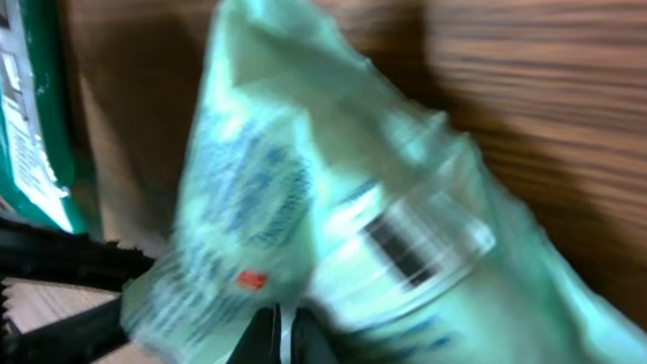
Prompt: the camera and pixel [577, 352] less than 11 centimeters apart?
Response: yes

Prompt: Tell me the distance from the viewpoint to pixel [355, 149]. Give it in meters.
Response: It's roughly 0.067 meters from the lens.

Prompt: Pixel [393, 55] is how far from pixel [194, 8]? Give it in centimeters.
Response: approx 5.4 centimeters

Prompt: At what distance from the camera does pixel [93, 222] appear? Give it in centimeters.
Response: Roughly 20.0 centimeters from the viewpoint.

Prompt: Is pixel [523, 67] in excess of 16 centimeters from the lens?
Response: no

